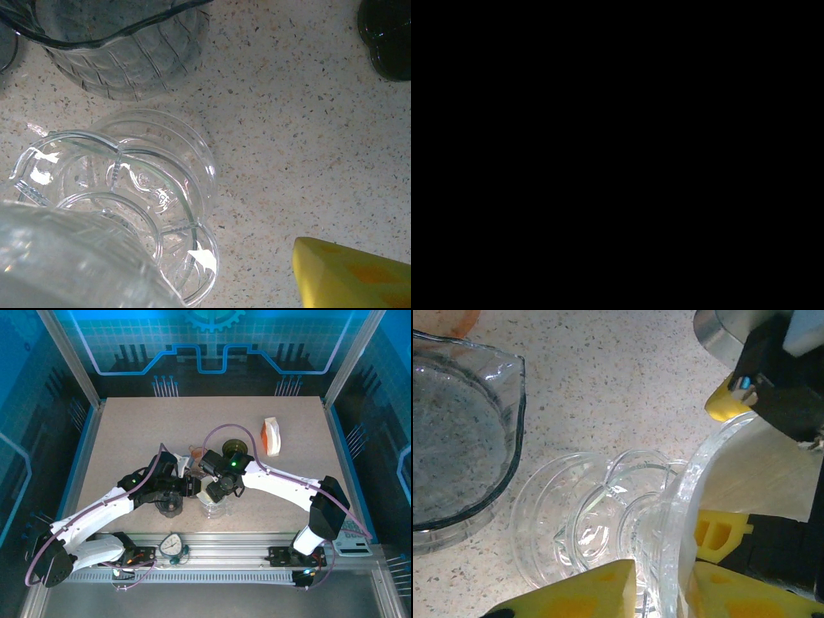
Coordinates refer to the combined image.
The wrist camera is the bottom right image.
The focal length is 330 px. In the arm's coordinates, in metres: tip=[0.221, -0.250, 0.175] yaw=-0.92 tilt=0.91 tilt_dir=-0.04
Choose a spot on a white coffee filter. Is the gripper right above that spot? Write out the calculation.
White coffee filter: pixel (782, 467)
Going straight down, the gripper lands at: (661, 578)
Offset right in the image ≈ 0.060 m
Offset up in the image ≈ 0.037 m
Image right, in the arm's axes = (cos(yaw), sin(yaw)) = (cos(-0.92), sin(-0.92)) = (0.606, -0.796)
Image up, in the arm's axes = (-sin(yaw), cos(yaw)) = (0.796, 0.606)
Move = offset right × image right + offset up × image up = 0.060 × (0.606, -0.796) + 0.037 × (0.796, 0.606) = (0.066, -0.025) m
Goal = tip + move = (0.221, -0.250) + (0.066, -0.025) = (0.287, -0.275) m
Length of the move = √(0.066² + (-0.025)²) = 0.071 m
Lined up (within 0.02 m)? 0.071 ≥ 0.02, so no
